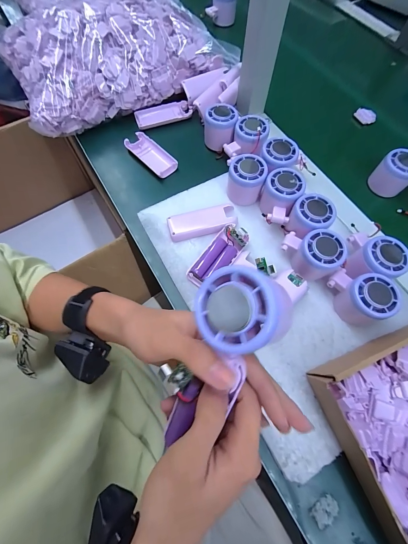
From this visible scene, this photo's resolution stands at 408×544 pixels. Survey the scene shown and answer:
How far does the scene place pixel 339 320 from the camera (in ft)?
1.12

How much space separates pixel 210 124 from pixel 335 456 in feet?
1.61

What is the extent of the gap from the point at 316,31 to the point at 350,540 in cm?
104.5

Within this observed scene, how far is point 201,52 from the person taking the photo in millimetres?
466

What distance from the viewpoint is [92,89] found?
436 millimetres

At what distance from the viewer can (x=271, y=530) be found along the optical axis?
0.38 meters

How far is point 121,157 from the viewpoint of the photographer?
0.46 meters

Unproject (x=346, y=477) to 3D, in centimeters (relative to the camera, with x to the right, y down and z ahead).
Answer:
(15.7, 22.6, 27.9)

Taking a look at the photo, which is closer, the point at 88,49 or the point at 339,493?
the point at 339,493

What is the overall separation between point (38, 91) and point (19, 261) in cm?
31.3

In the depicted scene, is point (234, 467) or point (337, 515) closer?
point (234, 467)

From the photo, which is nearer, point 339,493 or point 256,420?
point 256,420

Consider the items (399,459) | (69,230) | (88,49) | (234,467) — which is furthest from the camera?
(69,230)

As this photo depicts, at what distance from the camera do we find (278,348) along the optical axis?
32.9 cm

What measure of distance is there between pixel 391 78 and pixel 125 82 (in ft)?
2.27

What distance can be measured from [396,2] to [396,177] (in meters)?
0.57

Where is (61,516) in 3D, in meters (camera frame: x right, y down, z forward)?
(-0.125, 0.214, 0.223)

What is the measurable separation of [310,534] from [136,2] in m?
0.80

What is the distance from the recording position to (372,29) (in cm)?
61.7

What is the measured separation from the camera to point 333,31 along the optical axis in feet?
2.24

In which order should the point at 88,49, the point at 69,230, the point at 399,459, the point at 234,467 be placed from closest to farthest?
1. the point at 234,467
2. the point at 399,459
3. the point at 88,49
4. the point at 69,230

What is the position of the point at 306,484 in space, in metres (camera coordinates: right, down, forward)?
(0.113, 0.235, 0.280)

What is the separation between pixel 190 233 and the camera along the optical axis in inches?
15.14
